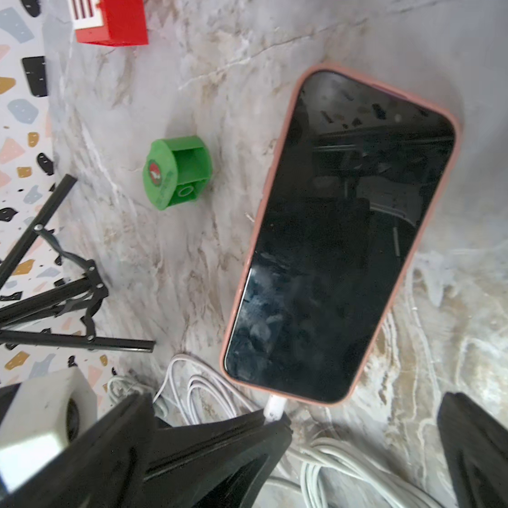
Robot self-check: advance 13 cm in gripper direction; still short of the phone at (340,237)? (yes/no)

no

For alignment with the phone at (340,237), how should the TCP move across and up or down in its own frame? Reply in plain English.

To line the gripper up with the phone at (340,237) in its own frame, it should move 1.7 cm right and 2.7 cm up.

